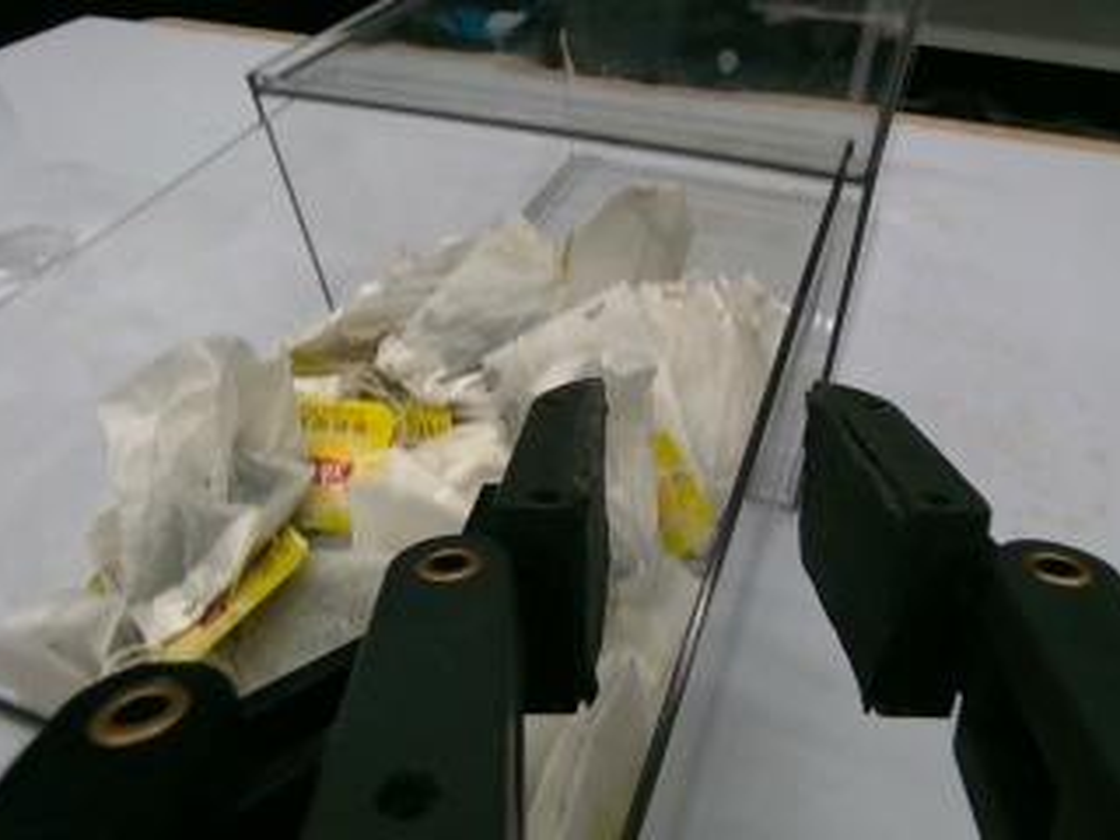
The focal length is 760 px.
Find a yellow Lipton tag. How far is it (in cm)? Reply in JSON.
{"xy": [687, 516], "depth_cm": 16.4}
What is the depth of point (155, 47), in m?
0.516
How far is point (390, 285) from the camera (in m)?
0.205
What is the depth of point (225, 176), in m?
0.384
